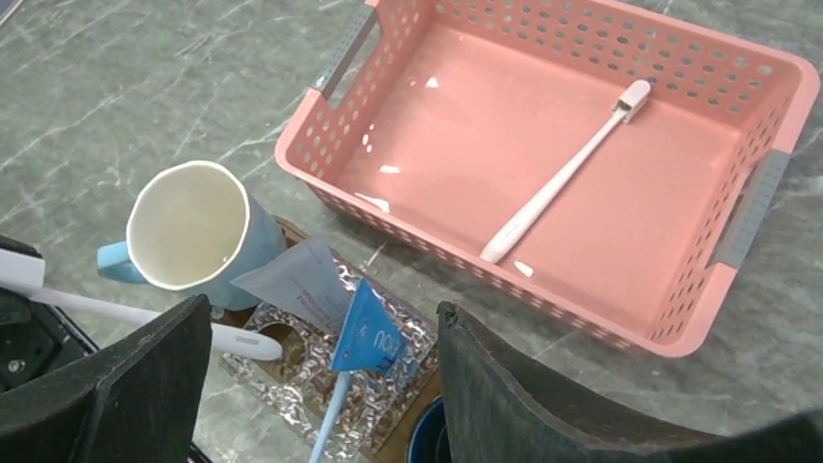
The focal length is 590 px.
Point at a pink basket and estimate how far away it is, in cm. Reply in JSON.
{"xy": [509, 54], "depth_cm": 49.4}
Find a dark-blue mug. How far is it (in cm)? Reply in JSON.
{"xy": [429, 448], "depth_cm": 32.6}
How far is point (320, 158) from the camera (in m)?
0.465
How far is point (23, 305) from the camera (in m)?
0.227
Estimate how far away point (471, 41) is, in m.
0.505
